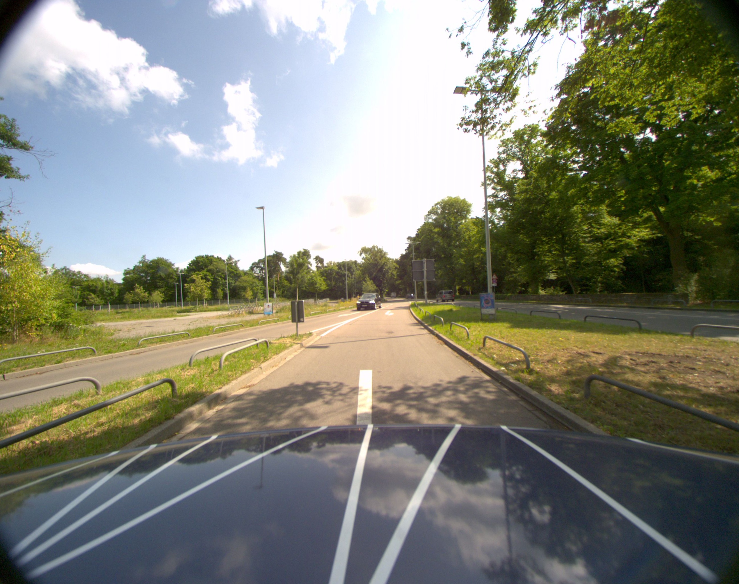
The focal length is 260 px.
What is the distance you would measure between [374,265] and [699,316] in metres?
53.7

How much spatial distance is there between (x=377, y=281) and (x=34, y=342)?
172 feet

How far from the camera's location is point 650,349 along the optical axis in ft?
18.6

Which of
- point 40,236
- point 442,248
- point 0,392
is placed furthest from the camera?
point 442,248

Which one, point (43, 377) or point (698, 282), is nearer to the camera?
point (43, 377)

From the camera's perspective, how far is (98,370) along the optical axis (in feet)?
23.2

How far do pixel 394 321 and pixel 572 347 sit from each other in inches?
386

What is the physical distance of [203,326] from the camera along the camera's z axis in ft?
56.1

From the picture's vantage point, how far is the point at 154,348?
30.8 ft

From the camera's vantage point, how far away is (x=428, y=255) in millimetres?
68053

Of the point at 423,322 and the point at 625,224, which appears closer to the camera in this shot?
the point at 423,322

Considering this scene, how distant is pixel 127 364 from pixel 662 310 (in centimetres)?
2517

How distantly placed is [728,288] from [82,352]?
3073cm

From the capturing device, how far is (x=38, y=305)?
10831 millimetres

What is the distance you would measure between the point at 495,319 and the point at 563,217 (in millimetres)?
19427

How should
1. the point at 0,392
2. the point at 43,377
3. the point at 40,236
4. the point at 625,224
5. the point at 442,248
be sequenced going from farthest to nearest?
the point at 442,248, the point at 625,224, the point at 40,236, the point at 43,377, the point at 0,392

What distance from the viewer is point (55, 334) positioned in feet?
35.5

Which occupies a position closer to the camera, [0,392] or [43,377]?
[0,392]

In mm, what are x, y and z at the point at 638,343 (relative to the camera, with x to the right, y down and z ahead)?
(6527, 1179, 6329)

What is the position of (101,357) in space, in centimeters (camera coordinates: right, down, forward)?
(-861, 200, 829)

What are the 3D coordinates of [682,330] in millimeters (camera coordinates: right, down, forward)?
(10444, 1180, 8703)

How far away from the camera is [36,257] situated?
10.7 metres

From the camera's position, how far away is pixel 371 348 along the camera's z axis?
7.97 metres
